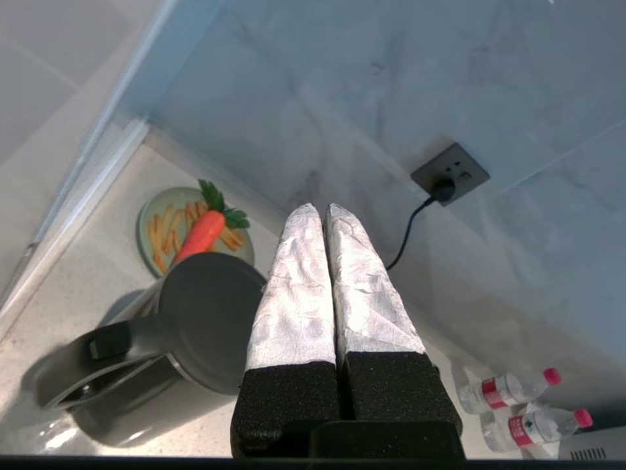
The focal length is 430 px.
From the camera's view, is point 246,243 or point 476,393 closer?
point 246,243

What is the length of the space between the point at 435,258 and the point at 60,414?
0.67 meters

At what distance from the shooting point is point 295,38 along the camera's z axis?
57.5cm

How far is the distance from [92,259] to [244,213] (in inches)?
9.84

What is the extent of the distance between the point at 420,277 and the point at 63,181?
751 mm

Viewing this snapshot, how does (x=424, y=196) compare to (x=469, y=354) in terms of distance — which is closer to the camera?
(x=424, y=196)

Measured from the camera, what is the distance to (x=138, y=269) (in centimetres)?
57.8

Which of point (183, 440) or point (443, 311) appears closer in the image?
point (183, 440)

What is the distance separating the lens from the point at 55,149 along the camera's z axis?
21.4cm

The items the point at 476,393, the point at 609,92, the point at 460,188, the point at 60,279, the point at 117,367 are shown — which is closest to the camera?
the point at 117,367

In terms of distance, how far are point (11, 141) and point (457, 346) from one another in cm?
99.0

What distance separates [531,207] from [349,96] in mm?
360

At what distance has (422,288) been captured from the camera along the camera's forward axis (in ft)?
2.95

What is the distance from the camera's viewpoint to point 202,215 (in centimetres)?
65.4

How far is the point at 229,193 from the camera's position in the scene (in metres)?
0.75

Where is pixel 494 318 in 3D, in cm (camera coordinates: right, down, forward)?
(39.1, 18.0, 93.9)

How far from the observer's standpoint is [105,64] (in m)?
0.18

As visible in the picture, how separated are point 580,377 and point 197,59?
110.1cm

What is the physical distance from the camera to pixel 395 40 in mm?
564

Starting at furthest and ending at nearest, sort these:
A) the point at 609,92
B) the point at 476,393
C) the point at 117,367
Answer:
1. the point at 476,393
2. the point at 609,92
3. the point at 117,367

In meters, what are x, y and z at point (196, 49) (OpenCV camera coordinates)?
(-0.168, -0.267, 0.601)

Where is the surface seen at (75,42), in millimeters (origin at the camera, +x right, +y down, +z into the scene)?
(-101, -82, 173)

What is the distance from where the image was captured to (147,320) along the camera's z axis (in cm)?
31.0
